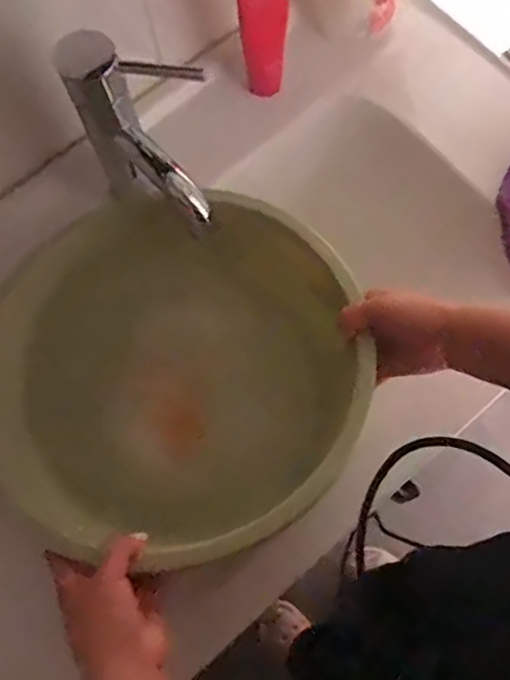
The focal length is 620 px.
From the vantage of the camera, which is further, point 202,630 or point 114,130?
point 114,130

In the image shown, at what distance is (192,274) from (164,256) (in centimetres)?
3.1

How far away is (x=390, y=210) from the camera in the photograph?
0.773 metres

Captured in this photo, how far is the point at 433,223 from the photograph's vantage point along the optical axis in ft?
2.463

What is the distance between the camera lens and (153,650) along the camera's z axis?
410mm

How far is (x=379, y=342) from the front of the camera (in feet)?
1.604

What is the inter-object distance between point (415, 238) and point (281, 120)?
0.219 metres

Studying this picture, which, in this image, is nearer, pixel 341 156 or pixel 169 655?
pixel 169 655

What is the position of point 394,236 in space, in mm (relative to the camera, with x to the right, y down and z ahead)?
(181, -133, 792)

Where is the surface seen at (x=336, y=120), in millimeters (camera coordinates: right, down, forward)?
(97, -254, 728)

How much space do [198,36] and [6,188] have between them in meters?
0.274

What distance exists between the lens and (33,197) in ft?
1.979

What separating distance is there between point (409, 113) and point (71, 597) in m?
0.582

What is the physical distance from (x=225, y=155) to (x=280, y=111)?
97 millimetres

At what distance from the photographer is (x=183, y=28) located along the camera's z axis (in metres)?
0.681

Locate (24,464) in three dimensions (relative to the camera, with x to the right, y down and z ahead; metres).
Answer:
(-0.213, 0.116, 0.580)

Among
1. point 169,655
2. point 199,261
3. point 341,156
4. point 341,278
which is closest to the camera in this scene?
point 169,655

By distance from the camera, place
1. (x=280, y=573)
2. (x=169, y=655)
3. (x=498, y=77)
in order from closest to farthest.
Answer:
(x=169, y=655)
(x=280, y=573)
(x=498, y=77)

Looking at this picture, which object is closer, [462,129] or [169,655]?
[169,655]

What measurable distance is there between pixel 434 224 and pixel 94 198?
0.397 m

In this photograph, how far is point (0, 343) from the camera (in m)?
0.586

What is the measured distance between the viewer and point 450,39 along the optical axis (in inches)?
26.45

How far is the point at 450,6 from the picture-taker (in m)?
1.637
